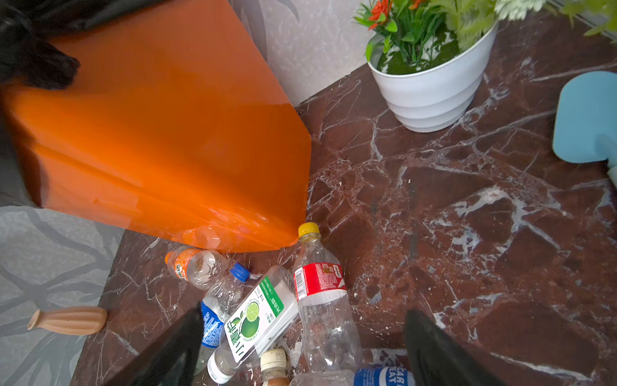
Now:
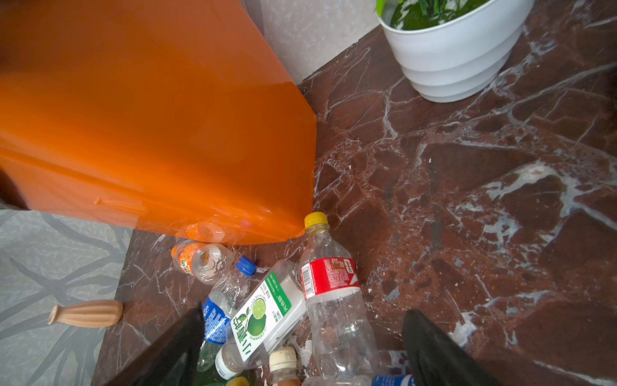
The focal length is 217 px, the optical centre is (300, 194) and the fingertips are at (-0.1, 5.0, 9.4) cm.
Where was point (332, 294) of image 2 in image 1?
[322, 297]
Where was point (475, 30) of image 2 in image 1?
[444, 78]
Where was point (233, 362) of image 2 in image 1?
[225, 364]
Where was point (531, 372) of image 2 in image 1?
[488, 363]
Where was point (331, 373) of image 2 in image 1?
[319, 368]
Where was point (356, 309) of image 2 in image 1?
[343, 312]
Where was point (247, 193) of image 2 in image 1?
[249, 202]
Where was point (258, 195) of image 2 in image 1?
[257, 203]
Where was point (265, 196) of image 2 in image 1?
[263, 205]
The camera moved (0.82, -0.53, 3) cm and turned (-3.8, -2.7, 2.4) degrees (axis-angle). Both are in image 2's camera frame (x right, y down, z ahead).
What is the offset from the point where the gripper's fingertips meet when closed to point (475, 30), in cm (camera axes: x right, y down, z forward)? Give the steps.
In image 1: (444, 78)
Lens distortion: small
Corrected for the turn = (444, 78) rotated by (3.8, 2.7, -2.4) degrees = (460, 48)
Disparity in y = 48 - 30 = 18 px
Pixels from centre = 48 - 194 = -146 px
Depth = (focal length × move down - pixels from centre × move ahead) / disparity = (217 × (-0.53) - (-146) × 3) / 18 = (-115.01 - (-438)) / 18 = 322.99 / 18 = 17.9 cm
Right of the camera ≈ 14.4 cm
Down from the camera ≈ -12.7 cm
From the fingertips = (right, down, depth) - fingertips = (14.4, -12.7, 17.9) - (-0.1, 5.0, 9.4) = (14.5, -17.7, 8.5) cm
Would the fingertips close on that exact spot? no
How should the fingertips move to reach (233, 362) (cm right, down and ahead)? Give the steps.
In image 1: (225, 364)
Lens distortion: small
Corrected for the turn = (225, 364) rotated by (3.8, 2.7, -2.4) degrees = (246, 342)
Disparity in y = 342 - 362 = -20 px
Pixels from centre = 342 - 194 = 148 px
Depth = (focal length × move down - pixels from centre × move ahead) / disparity = (217 × (-0.53) - 148 × 3) / (-20) = (-115.01 - 444) / (-20) = -559.01 / (-20) = 28.0 cm
Right of the camera ≈ -8.7 cm
Down from the camera ≈ 20.3 cm
From the fingertips = (right, down, depth) - fingertips = (-8.7, 20.3, 28.0) - (-0.1, 5.0, 9.4) = (-8.6, 15.3, 18.6) cm
Would the fingertips close on that exact spot? no
